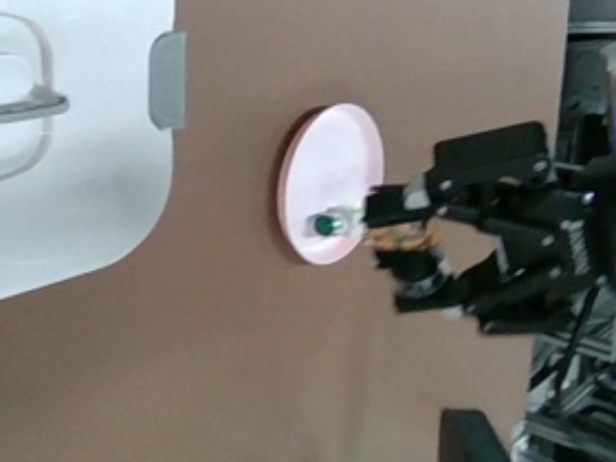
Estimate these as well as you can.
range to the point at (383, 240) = 53.9 centimeters
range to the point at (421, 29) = 106.4 centimeters
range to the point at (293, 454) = 104.4 centimeters
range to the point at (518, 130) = 49.7 centimeters
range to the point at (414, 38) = 105.9 centimeters
